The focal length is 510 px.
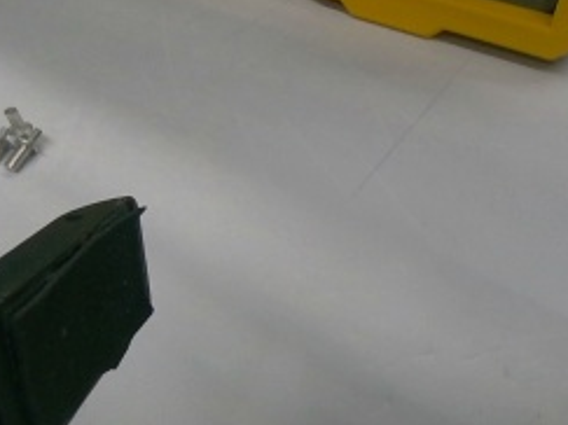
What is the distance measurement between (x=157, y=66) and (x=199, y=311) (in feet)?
0.49

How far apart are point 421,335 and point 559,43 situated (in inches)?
6.53

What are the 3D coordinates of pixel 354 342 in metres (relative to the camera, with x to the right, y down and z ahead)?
(0.022, 0.040, 0.155)

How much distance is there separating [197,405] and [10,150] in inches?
5.60

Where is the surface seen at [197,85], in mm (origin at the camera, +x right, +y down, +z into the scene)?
(-41, -62, 252)

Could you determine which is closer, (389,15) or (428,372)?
(428,372)

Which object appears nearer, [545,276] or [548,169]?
[545,276]

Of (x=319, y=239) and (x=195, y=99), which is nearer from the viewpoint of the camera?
(x=319, y=239)

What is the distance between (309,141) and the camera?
22.0 cm

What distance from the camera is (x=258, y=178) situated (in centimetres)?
20.6

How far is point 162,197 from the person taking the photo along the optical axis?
0.664ft

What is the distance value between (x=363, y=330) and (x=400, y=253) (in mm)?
34

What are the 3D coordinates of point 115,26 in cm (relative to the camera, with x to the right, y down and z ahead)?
(-9.2, -10.4, 29.5)

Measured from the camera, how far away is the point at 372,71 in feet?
0.83

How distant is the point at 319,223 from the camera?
7.42 inches

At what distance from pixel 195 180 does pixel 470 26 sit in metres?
0.16

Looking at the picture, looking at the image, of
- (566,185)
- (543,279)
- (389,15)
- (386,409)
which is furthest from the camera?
(389,15)

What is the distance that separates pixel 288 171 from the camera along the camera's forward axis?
0.21 metres

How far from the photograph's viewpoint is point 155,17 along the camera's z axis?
0.30 m

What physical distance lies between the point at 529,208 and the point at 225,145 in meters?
0.13

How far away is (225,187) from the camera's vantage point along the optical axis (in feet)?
0.67

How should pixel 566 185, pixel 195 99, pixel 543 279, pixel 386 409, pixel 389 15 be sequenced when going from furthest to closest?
pixel 389 15 → pixel 195 99 → pixel 566 185 → pixel 543 279 → pixel 386 409

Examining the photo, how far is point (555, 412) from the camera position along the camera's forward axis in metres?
0.14
